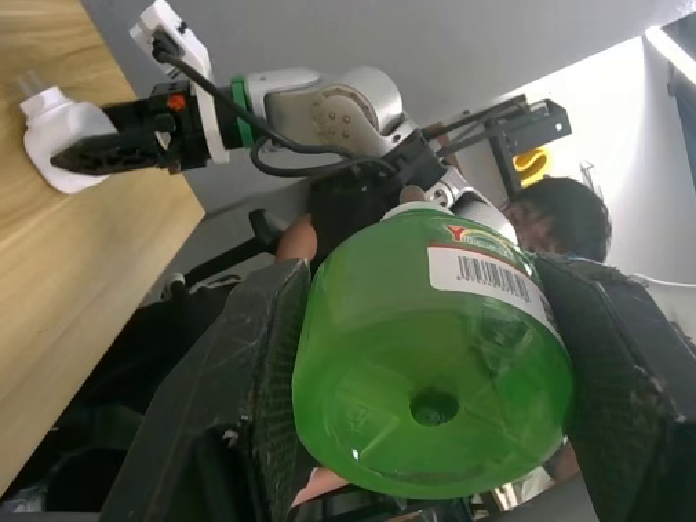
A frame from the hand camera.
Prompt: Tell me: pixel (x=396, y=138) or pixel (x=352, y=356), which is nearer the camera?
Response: pixel (x=352, y=356)

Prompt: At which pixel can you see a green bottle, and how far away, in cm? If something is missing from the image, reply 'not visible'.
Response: (x=427, y=351), 7.4 centimeters

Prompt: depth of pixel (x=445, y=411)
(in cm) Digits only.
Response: 7.8

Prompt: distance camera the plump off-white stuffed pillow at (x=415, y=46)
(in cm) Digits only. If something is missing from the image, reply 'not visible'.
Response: not visible

